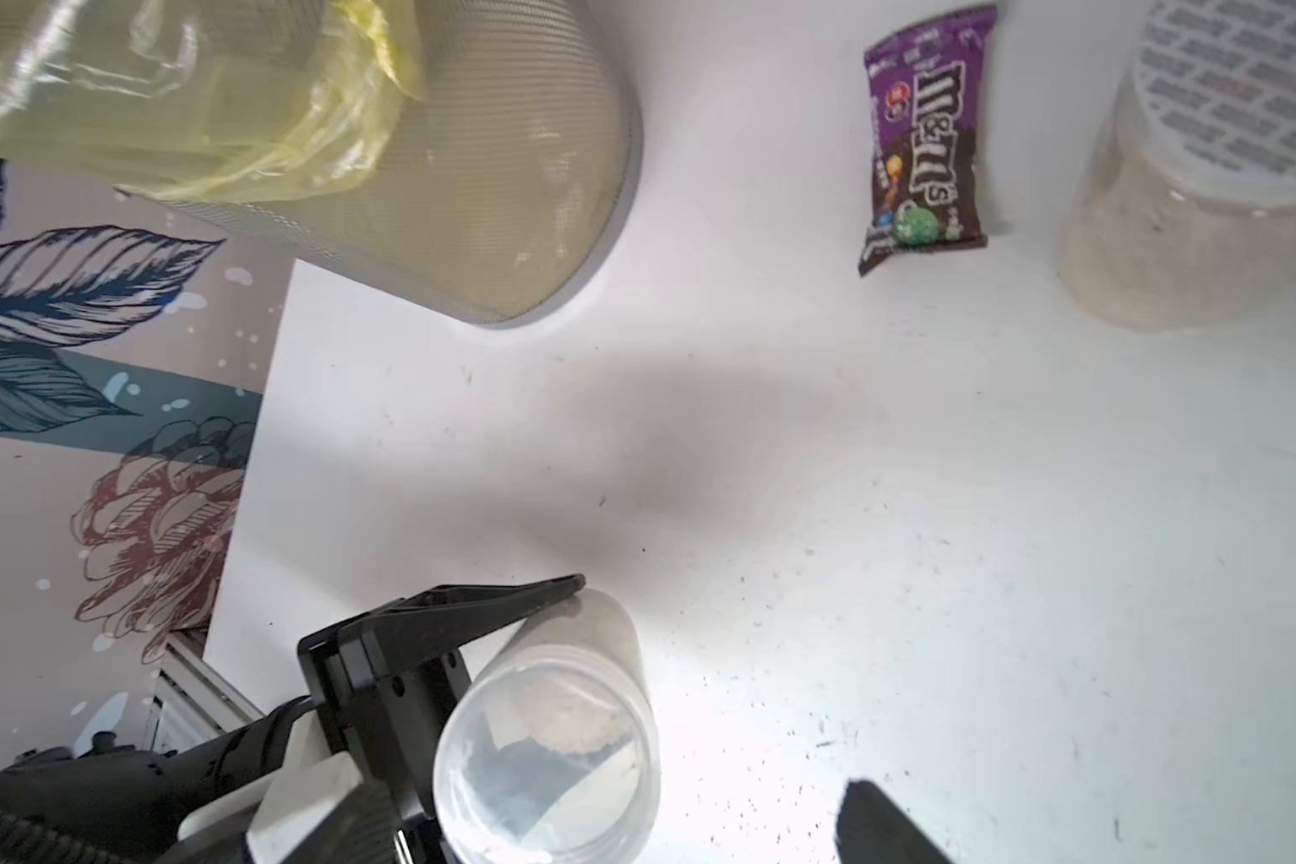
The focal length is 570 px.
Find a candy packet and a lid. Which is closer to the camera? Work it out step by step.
Candy packet: pixel (926, 65), depth ~ 29.5 cm
Lid: pixel (548, 741), depth ~ 14.4 cm
Compare the depths: 14.4 < 29.5
Closer to the camera: lid
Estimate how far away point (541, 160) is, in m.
0.33
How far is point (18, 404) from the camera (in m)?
0.50
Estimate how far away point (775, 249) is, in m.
0.35
